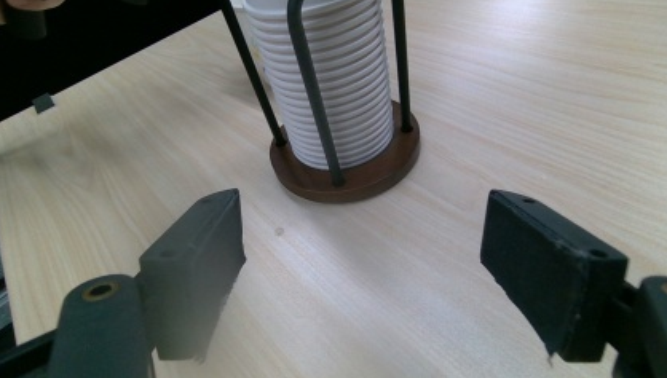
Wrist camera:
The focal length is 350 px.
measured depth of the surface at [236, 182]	0.254m
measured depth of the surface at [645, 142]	0.207m
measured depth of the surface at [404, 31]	0.190m
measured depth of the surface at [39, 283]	0.225m
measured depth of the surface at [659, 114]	0.219m
